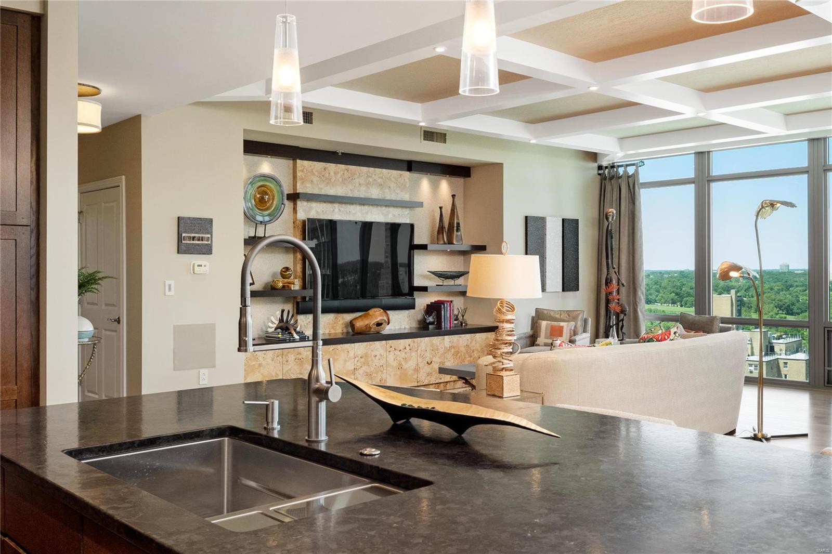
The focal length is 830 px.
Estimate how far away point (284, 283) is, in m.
7.95
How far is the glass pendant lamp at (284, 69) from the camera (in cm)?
236.0
